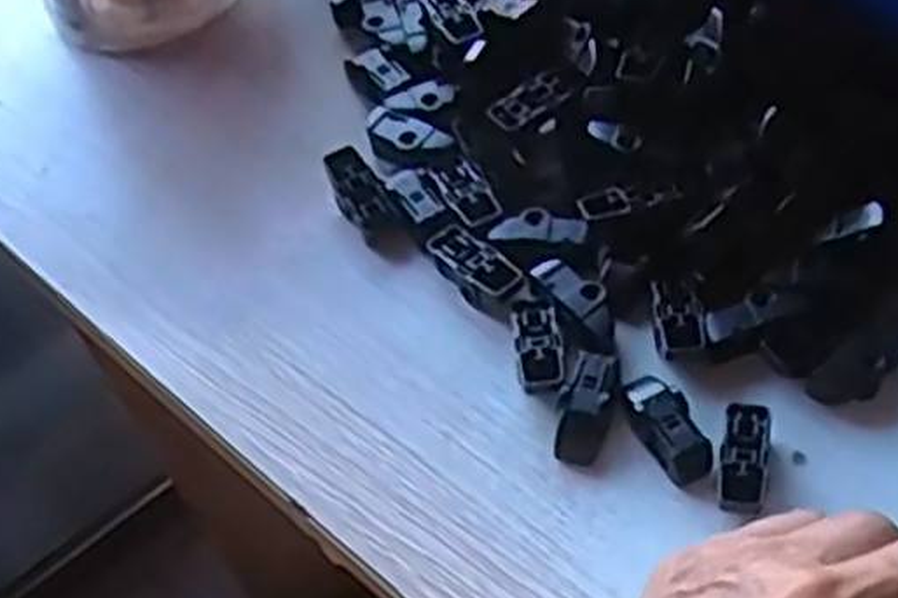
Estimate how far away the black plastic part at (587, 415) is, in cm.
44.5
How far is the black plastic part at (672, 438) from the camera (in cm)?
43.7
